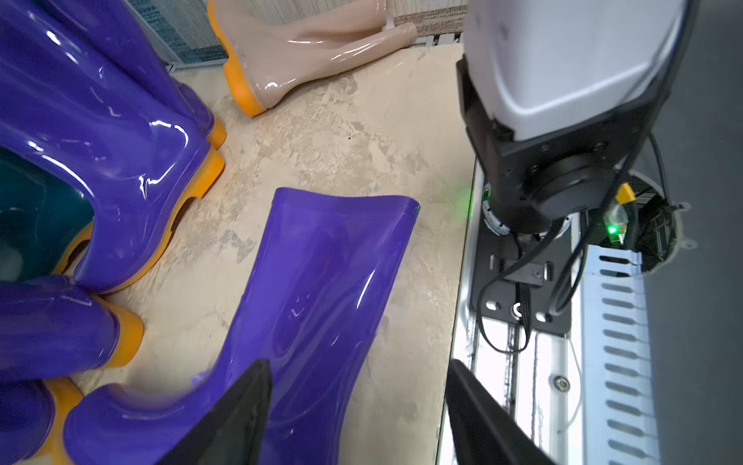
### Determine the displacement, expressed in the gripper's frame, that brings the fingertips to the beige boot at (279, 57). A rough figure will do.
12 cm left, 12 cm up and 39 cm forward.

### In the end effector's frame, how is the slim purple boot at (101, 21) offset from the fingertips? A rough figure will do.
27 cm left, 14 cm up and 27 cm forward.

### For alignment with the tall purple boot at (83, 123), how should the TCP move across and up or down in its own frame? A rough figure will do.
31 cm left and 5 cm up.

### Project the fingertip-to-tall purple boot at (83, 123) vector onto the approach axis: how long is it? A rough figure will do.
About 25 cm.

